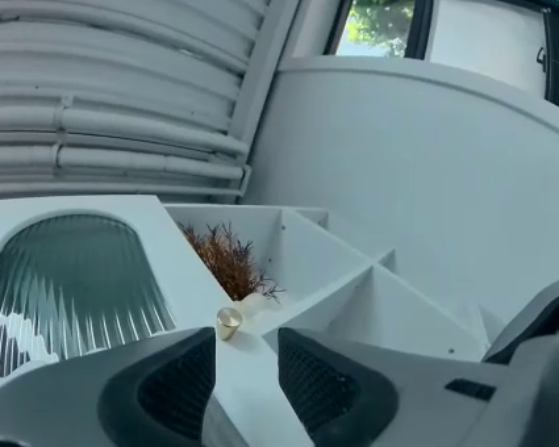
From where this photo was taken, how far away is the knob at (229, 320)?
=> 14.3 cm.
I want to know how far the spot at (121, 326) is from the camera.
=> 11.8 cm.
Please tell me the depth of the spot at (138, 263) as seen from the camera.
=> 18.6 cm.
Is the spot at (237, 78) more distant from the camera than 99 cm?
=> Yep.
